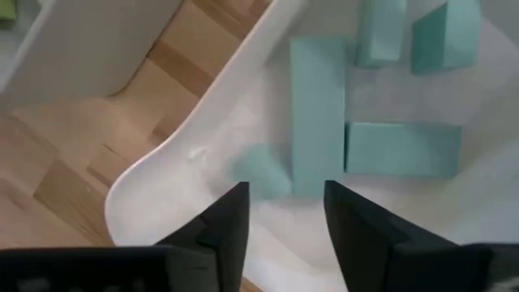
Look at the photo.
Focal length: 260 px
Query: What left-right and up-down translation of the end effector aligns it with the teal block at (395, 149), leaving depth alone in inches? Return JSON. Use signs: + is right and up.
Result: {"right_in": 2.5, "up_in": 0.1}
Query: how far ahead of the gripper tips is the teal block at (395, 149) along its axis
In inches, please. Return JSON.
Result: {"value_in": 1.6}
